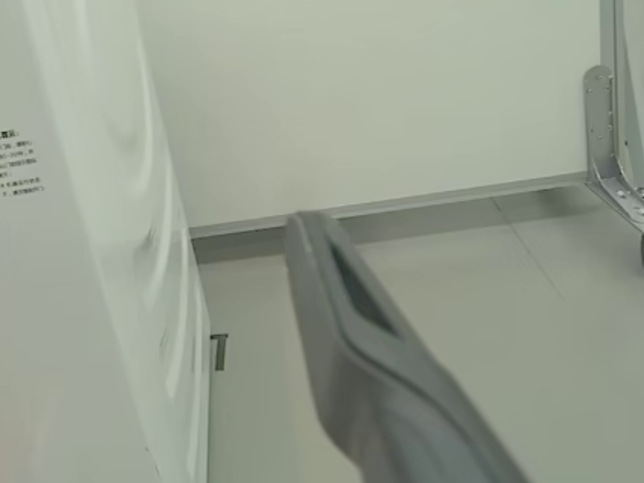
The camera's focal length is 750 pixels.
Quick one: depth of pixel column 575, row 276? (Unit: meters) roughly 1.061m
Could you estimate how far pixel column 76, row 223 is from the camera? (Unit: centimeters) roughly 45.1cm
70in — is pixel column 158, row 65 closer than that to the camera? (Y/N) Y
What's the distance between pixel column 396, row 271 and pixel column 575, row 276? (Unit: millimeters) roughly 220mm
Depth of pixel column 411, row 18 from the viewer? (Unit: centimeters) roughly 106.0cm
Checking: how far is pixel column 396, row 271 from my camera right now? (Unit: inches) roughly 44.4in
